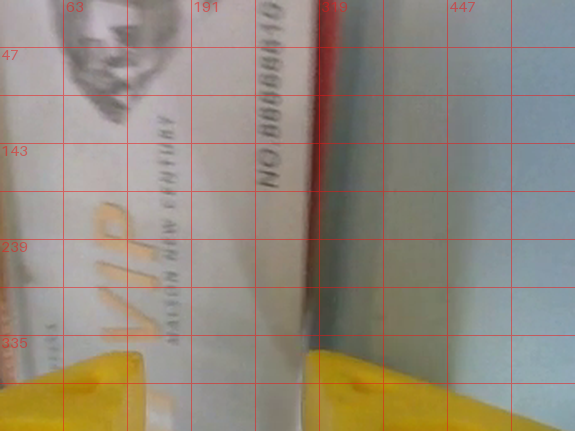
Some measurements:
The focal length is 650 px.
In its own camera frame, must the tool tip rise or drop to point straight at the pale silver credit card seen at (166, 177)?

up

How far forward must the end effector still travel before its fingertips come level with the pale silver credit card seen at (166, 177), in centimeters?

1.9

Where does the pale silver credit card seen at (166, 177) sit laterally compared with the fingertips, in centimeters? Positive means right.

-0.9

